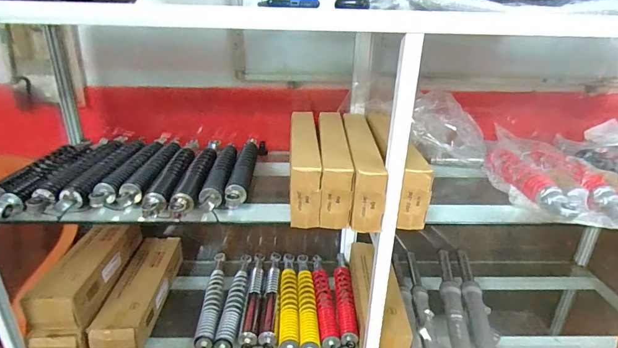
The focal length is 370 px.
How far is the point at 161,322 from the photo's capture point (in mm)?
1021

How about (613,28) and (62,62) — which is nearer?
(613,28)

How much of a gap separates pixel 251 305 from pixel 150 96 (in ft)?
2.017

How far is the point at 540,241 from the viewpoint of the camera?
3.697 feet

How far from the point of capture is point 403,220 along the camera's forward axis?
2.132 ft

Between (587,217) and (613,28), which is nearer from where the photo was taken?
(613,28)

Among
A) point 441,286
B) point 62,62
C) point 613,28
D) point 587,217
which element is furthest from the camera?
point 441,286

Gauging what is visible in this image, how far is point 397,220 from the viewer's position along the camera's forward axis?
0.650m

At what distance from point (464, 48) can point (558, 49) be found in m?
0.255

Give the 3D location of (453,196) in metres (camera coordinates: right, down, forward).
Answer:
(0.366, 0.056, 0.942)

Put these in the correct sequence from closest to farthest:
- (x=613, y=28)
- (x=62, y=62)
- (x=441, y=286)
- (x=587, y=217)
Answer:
(x=613, y=28) < (x=587, y=217) < (x=62, y=62) < (x=441, y=286)

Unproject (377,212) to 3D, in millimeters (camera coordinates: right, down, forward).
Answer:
(116, 66, 633)

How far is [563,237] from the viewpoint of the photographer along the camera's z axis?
43.53 inches

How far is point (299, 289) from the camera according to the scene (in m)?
0.978

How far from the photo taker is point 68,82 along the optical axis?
907 millimetres

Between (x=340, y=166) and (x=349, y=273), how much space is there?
509 mm

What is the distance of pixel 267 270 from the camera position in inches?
41.70

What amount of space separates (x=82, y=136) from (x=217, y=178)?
0.455 metres

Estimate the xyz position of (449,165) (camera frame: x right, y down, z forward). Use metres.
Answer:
(0.356, -0.022, 0.940)

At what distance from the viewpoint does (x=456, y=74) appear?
102.4cm

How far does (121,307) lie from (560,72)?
128.5 centimetres

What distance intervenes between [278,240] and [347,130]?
0.515 metres

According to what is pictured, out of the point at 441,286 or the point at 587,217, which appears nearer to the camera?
the point at 587,217
